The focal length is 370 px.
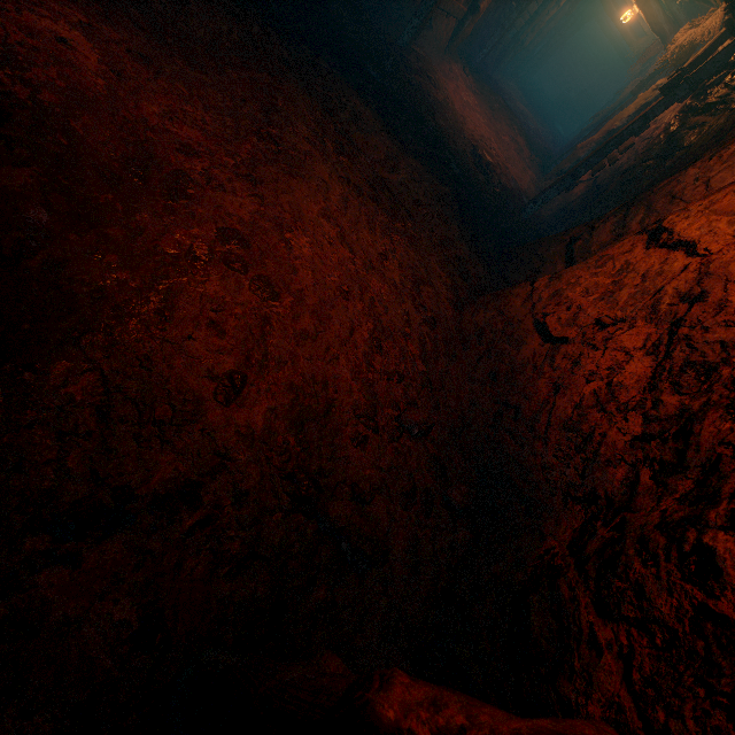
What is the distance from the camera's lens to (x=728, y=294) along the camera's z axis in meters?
2.27

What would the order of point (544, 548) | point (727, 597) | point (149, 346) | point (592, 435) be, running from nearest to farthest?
1. point (727, 597)
2. point (149, 346)
3. point (544, 548)
4. point (592, 435)

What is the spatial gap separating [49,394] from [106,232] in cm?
95

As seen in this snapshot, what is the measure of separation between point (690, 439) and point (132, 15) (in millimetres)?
4884

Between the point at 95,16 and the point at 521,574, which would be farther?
the point at 95,16

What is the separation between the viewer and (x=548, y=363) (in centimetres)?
316

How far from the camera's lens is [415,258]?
4051mm

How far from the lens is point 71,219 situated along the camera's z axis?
1.97m

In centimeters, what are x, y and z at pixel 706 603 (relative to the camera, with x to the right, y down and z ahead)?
(109, 76, 118)

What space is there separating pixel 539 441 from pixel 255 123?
3.69 metres

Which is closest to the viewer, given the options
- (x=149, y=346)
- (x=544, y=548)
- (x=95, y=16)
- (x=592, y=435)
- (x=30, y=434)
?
(x=30, y=434)

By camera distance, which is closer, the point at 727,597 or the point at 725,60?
the point at 727,597

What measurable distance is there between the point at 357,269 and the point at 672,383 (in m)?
2.46

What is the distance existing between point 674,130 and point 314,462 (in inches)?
301

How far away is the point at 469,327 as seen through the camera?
3.89 m

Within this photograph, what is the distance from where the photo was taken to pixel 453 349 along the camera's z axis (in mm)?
3748

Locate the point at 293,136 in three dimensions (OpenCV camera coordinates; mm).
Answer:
(-739, -2310, 3668)

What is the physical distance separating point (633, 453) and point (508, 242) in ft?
16.9

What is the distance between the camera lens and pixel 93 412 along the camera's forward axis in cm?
169

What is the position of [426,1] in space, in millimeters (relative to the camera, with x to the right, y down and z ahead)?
(1105, -6831, 6863)

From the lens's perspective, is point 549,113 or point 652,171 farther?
point 549,113

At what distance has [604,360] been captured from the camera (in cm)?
277

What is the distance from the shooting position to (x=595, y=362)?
2.82 m
